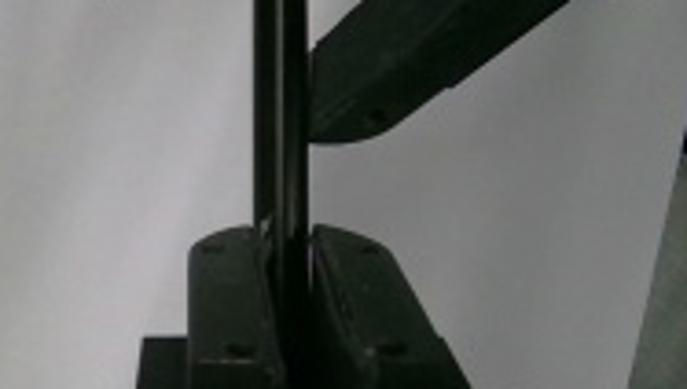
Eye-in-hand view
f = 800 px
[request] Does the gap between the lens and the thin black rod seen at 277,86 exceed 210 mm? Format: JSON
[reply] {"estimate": false}
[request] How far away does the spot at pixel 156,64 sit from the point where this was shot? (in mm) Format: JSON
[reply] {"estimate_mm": 203}
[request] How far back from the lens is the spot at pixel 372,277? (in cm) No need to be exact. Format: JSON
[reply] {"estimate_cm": 9}
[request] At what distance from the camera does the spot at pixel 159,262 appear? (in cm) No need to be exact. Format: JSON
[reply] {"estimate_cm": 19}
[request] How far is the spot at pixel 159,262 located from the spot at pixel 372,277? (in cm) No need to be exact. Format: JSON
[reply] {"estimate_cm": 11}
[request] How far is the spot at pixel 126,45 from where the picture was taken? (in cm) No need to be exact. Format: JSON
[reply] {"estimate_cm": 20}
